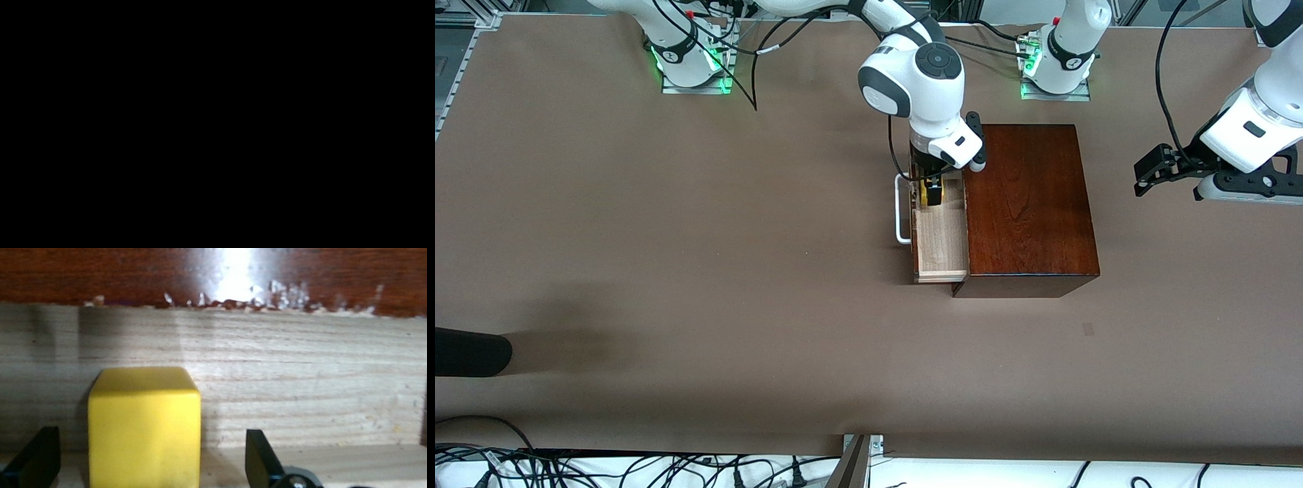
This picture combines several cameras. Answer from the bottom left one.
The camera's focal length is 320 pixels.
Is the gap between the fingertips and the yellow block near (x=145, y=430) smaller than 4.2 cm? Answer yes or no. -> yes
